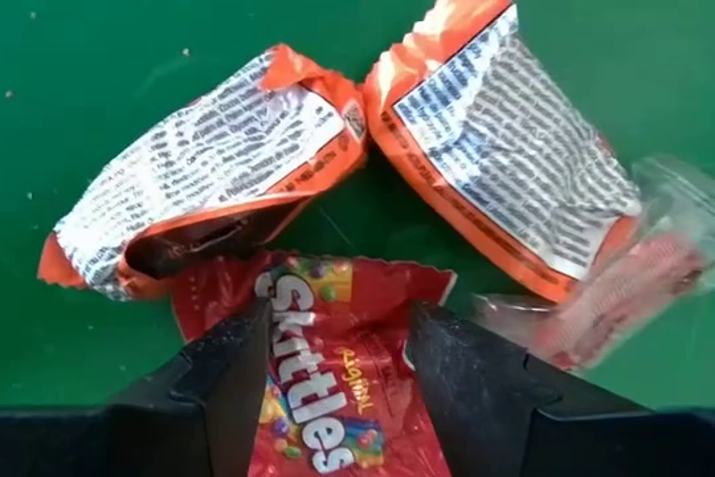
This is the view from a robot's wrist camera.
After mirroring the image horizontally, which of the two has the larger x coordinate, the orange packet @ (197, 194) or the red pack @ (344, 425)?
the orange packet

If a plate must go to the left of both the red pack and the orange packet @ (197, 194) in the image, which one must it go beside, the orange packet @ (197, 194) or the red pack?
the orange packet

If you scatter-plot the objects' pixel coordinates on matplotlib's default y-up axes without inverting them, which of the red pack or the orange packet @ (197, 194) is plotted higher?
the red pack

